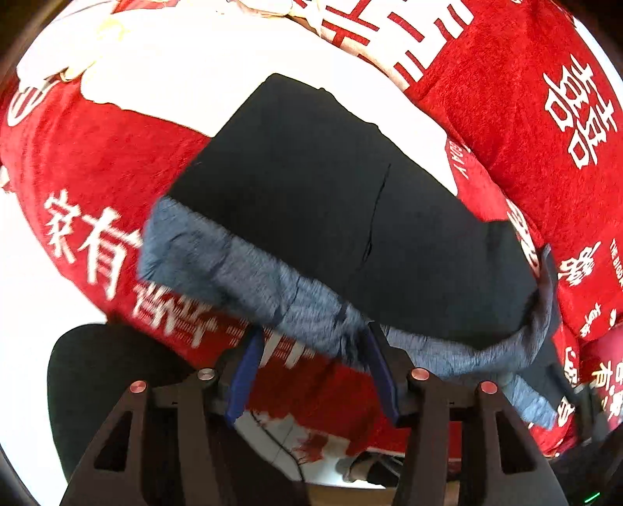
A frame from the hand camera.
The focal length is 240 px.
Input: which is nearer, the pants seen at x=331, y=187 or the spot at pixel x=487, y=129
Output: pants seen at x=331, y=187
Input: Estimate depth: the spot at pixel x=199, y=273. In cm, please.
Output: 11.2
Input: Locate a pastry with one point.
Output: pastry not visible
